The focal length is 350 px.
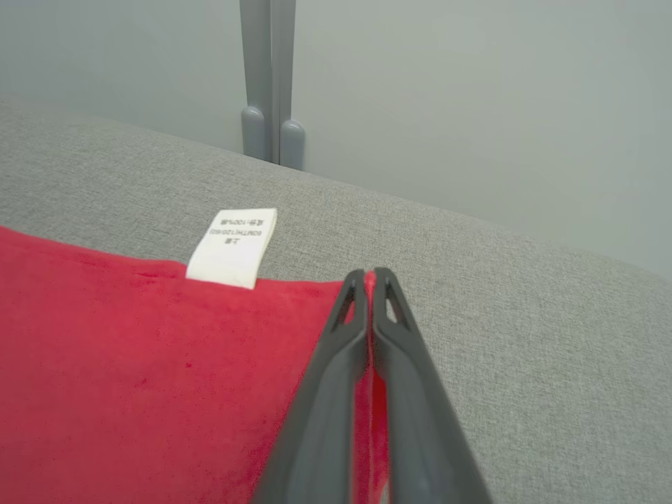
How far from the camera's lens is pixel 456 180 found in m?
0.567

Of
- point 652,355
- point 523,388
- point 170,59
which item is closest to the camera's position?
point 523,388

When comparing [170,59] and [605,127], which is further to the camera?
[170,59]

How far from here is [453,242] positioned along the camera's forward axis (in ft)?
0.886

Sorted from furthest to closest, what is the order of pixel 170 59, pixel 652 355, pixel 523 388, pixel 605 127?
pixel 170 59, pixel 605 127, pixel 652 355, pixel 523 388

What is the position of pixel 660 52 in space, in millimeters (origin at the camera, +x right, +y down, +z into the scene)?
(383, -237, 367)

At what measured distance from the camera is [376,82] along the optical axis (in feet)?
1.571

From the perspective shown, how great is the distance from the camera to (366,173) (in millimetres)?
601

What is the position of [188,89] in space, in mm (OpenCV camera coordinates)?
(-238, -264, 568)

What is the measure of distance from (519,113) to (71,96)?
2.488 ft

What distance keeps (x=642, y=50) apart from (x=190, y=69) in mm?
613

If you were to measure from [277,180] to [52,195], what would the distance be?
149 millimetres

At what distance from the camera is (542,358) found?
0.213 m

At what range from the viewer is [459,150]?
526mm

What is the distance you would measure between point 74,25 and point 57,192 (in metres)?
0.481

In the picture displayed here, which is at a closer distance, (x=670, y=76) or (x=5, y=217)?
(x=5, y=217)

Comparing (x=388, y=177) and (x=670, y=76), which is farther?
(x=388, y=177)

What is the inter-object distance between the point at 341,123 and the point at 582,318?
0.427 m

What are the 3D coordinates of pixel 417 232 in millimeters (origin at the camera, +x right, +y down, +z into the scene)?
(65, -15, 271)

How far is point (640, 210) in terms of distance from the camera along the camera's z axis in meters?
0.526

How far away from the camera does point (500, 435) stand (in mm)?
179

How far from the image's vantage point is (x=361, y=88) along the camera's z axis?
0.492 meters

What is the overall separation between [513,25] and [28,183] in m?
0.495
